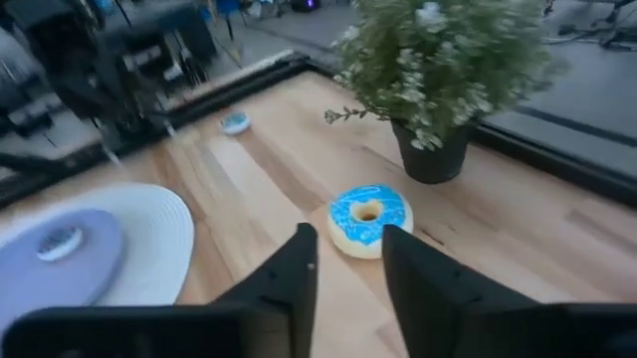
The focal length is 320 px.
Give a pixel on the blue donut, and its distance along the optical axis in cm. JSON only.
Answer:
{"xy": [370, 219], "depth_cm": 31.4}

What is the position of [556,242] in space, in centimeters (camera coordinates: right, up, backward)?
(20.2, -5.2, -27.3)

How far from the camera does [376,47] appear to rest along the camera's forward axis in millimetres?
265

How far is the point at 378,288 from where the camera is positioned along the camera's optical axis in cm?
27.7

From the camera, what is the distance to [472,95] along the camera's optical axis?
23.4 cm

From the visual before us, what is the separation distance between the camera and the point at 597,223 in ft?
0.910

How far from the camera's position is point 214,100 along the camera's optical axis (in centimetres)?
63.3

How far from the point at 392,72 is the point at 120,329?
0.260m

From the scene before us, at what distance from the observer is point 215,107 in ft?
2.072

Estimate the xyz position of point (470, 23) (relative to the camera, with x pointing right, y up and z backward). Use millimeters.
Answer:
(106, 111, -227)

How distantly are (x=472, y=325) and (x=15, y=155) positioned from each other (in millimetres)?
681

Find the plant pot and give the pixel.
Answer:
(434, 154)

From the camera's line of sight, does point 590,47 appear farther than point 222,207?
Yes

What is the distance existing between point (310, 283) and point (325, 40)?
130.43 inches

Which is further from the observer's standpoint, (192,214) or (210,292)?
(192,214)

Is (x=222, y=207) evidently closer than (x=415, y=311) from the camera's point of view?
No

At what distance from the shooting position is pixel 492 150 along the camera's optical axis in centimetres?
37.7

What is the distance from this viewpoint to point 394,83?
0.256 meters

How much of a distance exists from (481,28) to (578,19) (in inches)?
128.68
